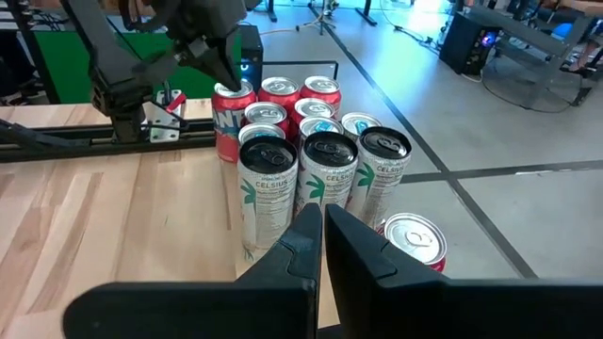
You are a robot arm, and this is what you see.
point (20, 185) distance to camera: 48.4 centimeters
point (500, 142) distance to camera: 222.9 centimeters
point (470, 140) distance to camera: 221.6 centimeters
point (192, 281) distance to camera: 39.2 centimeters
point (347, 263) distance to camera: 7.6 centimeters
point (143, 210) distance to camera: 47.0 centimeters
